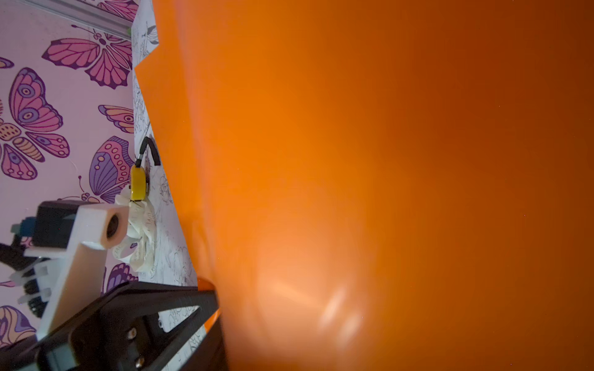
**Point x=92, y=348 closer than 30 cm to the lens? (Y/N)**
Y.

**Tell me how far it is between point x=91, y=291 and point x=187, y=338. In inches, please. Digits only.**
3.2

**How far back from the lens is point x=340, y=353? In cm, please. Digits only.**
7.0

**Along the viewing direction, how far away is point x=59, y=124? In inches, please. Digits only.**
18.3

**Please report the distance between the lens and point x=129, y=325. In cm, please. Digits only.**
15.5

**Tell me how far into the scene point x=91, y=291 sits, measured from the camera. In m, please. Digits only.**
0.160

